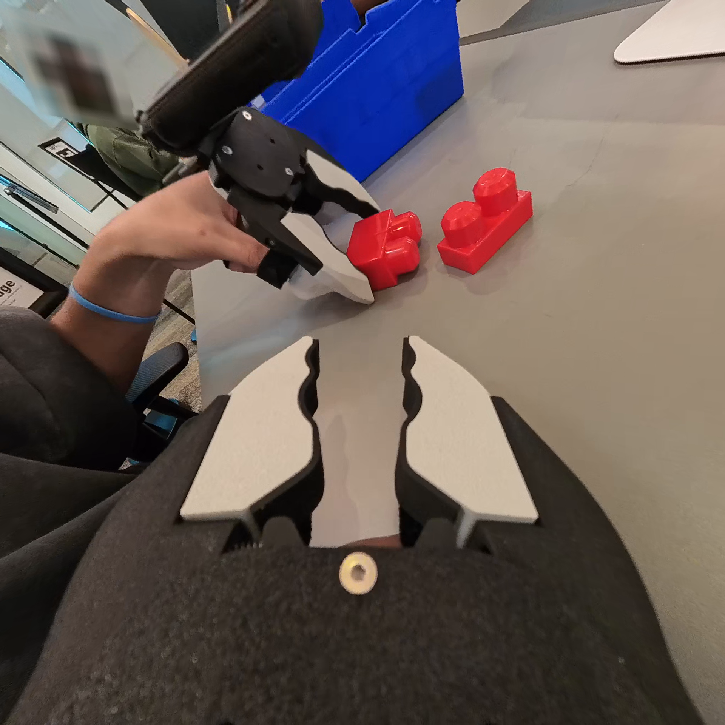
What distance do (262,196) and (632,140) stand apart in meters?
0.259

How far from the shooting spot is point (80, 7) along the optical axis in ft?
9.819

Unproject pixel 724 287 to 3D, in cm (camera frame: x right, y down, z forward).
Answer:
(16.7, -3.4, 14.0)

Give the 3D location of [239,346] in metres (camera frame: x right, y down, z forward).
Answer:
(-0.135, -0.017, 0.333)

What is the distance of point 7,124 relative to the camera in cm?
327.2

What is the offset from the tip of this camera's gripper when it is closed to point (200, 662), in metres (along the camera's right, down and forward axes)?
(-0.021, 0.049, -0.103)

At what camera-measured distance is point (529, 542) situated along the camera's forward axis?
0.188 feet

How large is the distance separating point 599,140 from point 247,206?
0.262 meters

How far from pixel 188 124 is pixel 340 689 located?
0.803ft

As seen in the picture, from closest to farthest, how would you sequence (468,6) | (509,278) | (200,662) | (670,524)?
(200,662)
(670,524)
(509,278)
(468,6)

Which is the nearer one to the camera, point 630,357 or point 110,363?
point 630,357

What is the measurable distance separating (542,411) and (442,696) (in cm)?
14.0

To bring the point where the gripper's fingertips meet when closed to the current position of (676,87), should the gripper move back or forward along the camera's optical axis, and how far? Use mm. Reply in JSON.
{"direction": "forward", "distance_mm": 74}

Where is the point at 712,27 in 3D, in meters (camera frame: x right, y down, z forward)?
(0.259, -0.248, 0.225)

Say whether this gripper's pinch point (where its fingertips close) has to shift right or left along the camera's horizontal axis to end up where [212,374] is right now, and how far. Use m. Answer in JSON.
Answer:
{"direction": "left", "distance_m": 0.162}

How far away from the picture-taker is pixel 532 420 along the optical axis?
15.2cm

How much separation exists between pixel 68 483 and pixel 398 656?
11.39 inches

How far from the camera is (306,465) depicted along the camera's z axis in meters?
0.071

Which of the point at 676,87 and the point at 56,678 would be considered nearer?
the point at 56,678

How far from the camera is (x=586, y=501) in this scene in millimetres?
64

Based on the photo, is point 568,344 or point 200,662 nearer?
point 200,662

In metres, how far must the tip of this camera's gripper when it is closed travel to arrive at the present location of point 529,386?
0.093

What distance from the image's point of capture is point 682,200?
17.2 centimetres

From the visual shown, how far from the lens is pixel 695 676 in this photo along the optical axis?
0.092m

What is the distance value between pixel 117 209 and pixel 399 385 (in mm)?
5389

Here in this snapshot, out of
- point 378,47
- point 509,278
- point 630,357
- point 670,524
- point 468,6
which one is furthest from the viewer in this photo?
point 468,6

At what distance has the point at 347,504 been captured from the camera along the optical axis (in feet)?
0.578
